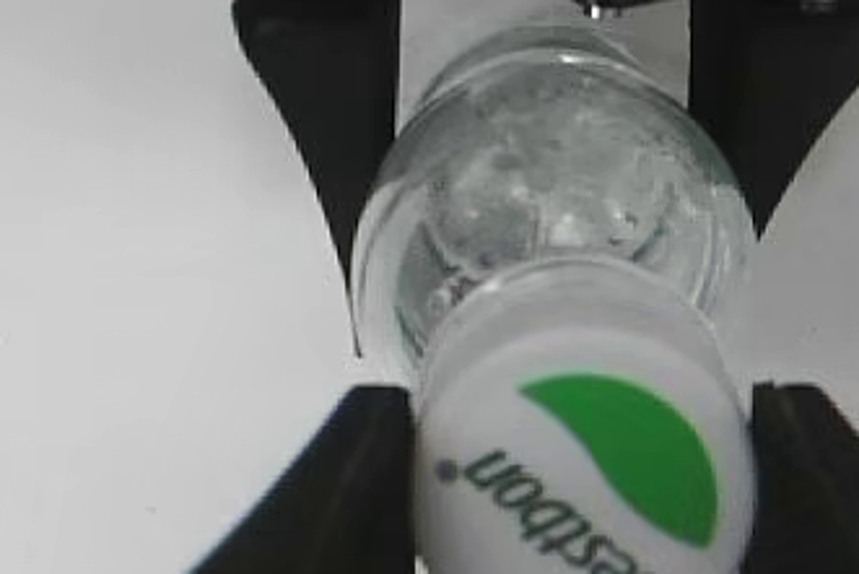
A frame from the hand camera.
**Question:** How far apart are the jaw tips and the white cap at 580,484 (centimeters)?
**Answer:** 1.3 cm

